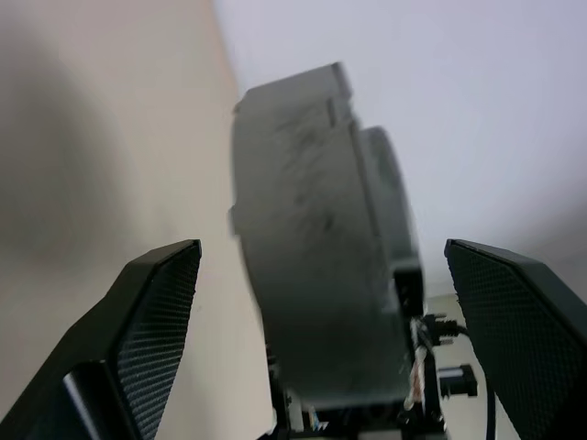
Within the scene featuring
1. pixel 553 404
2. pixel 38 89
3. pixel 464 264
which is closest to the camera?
pixel 553 404

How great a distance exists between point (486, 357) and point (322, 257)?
47 millimetres

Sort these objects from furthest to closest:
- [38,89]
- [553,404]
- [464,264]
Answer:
[38,89] > [464,264] > [553,404]

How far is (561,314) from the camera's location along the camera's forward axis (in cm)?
6.2

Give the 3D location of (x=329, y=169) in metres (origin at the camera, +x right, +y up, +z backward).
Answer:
(0.008, 0.012, -0.082)

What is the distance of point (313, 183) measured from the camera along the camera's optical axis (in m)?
0.082

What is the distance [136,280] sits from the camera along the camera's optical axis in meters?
0.070

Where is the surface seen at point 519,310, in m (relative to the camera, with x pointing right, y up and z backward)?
(0.045, -0.018, -0.071)

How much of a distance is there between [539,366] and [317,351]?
4.4 centimetres

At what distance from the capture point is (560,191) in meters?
0.819

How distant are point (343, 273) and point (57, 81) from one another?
0.178 m

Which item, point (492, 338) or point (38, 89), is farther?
point (38, 89)

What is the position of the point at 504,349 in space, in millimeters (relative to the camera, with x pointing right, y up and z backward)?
(46, -28, -79)

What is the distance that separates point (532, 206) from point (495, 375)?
3.014 ft

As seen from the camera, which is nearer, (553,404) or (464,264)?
(553,404)

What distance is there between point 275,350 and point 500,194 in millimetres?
869

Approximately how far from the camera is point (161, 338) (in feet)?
0.249

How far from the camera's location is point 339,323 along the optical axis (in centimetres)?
8.1

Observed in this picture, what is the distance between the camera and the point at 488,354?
8.4cm

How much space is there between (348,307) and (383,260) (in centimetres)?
1.3

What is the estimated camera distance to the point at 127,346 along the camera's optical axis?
6.1cm

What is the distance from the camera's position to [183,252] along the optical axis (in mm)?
89

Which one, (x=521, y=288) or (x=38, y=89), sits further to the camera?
(x=38, y=89)
